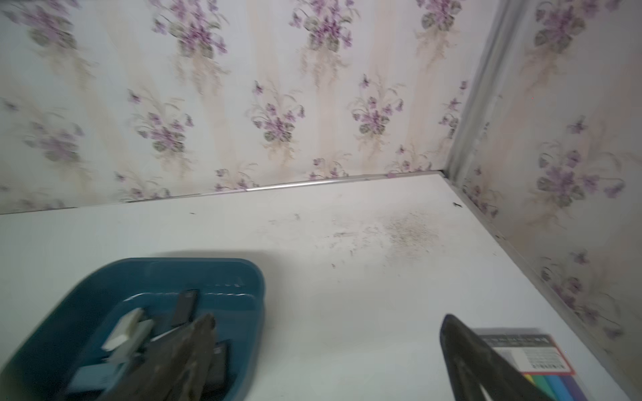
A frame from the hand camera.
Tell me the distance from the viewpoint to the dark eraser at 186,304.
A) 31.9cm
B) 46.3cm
A)
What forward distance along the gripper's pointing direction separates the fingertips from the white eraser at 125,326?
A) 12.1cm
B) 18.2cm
A)
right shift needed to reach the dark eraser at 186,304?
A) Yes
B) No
B)
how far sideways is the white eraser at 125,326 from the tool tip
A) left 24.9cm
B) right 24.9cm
A)
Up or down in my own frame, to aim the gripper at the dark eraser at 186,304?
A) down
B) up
A)
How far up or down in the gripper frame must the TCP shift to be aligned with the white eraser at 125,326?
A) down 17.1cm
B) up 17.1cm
A)
